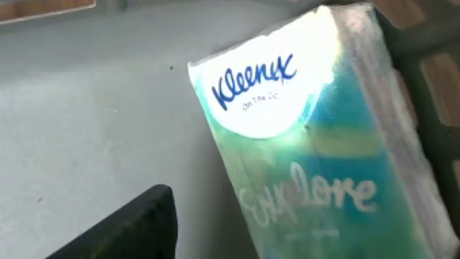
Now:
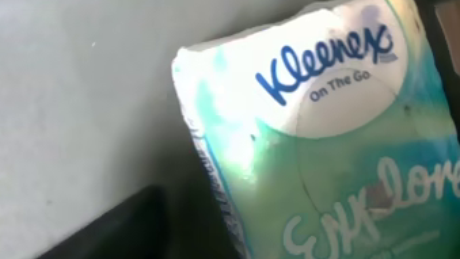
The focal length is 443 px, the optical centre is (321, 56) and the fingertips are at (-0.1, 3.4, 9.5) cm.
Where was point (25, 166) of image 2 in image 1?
[62, 204]
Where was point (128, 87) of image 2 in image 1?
[141, 141]
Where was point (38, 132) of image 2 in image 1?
[73, 179]
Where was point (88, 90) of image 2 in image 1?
[111, 145]
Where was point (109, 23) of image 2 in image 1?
[127, 94]
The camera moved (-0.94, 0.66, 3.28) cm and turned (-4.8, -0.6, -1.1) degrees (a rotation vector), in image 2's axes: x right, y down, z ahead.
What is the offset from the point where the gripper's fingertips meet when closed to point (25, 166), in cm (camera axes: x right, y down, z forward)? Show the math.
Same point in image 1: (62, 204)
Lens distortion: small
Corrected for the turn = (62, 204) rotated by (4.8, 0.6, 1.1) degrees = (72, 158)
Disparity in x = 72 - 25 = 47 px
Pixels from centre = 72 - 321 = -249 px
Depth = (focal length · move right - pixels from centre · move ahead) / disparity = (443 · (-0.94) - (-249) · 3.28) / 47 = (-416.42 - (-816.72)) / 47 = 400.3 / 47 = 8.5 cm
Right of the camera = (x - centre x) · depth / focal length = (25 - 321) · 8.5 / 443 = -5.7 cm
Down from the camera = (y - centre y) · depth / focal length = (166 - 56) · 8.5 / 443 = 2.1 cm
Offset = (right, down, depth) - fingertips = (-5.7, 2.1, 8.5) - (-0.1, 3.4, 9.5) = (-5.6, -1.3, -1.0) cm
Between the fingers? no
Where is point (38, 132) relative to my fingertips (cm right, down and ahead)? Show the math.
Same point in image 1: (73, 179)
Lens distortion: small
Corrected for the turn = (73, 179) rotated by (4.8, 0.6, 1.1) degrees = (82, 135)
Disparity in x = 82 - 38 = 44 px
Pixels from centre = 82 - 321 = -239 px
Depth = (focal length · move right - pixels from centre · move ahead) / disparity = (443 · (-0.94) - (-239) · 3.28) / 44 = (-416.42 - (-783.92)) / 44 = 367.5 / 44 = 8.4 cm
Right of the camera = (x - centre x) · depth / focal length = (38 - 321) · 8.4 / 443 = -5.4 cm
Down from the camera = (y - centre y) · depth / focal length = (132 - 56) · 8.4 / 443 = 1.4 cm
Offset = (right, down, depth) - fingertips = (-5.4, 1.4, 8.4) - (-0.1, 3.4, 9.5) = (-5.3, -2.0, -1.1) cm
Between the fingers? no
